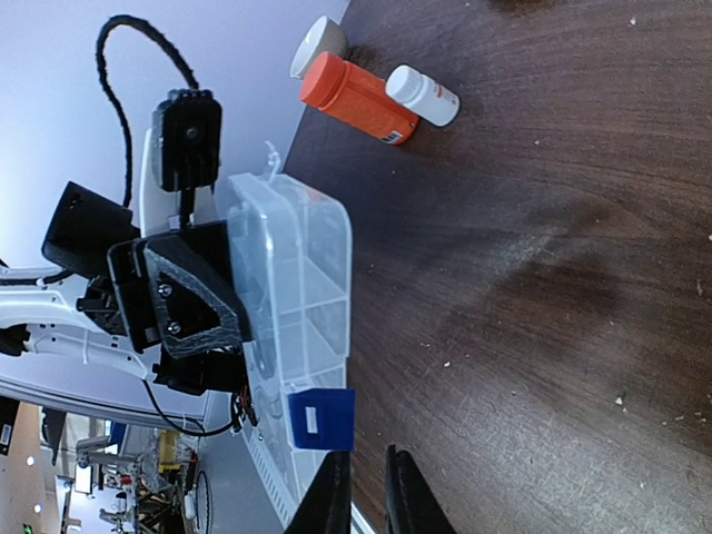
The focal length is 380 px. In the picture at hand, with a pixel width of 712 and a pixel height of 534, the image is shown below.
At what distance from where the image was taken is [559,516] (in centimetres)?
14.8

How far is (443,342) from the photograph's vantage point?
0.837ft

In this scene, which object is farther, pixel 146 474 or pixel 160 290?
pixel 146 474

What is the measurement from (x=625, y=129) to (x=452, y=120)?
0.158 metres

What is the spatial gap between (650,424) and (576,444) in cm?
4.1

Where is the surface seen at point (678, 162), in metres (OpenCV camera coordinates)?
(0.161, -0.052, 0.140)

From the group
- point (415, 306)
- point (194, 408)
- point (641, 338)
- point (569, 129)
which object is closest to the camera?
point (641, 338)

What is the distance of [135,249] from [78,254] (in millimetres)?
82

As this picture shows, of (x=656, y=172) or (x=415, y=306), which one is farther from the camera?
(x=415, y=306)

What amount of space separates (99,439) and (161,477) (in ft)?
1.250

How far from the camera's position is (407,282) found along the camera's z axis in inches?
11.97

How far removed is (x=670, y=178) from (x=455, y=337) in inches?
6.59

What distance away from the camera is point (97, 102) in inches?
20.56

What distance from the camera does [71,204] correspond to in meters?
0.203

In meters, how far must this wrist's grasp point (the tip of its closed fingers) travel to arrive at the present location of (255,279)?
0.064

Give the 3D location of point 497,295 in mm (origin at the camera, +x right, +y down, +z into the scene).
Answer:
(86, 19, 227)

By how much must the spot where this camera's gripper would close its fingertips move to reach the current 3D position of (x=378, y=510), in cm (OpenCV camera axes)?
(1.2, 14.2, 16.6)

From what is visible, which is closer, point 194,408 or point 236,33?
point 236,33

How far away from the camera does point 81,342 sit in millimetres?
388

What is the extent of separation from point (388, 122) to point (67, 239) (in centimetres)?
28.2

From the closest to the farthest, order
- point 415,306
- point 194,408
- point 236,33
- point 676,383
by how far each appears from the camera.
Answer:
1. point 676,383
2. point 415,306
3. point 236,33
4. point 194,408

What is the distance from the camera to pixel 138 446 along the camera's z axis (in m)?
0.848

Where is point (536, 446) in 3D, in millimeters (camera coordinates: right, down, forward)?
(96, 100, 175)

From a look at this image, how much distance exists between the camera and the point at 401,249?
0.321 metres

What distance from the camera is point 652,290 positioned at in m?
0.145

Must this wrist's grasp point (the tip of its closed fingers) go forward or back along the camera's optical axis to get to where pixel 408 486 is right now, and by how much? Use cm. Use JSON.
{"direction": "back", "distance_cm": 2.0}

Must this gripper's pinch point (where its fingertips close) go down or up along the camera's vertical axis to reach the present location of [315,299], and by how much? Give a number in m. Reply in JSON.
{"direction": "up", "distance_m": 0.045}
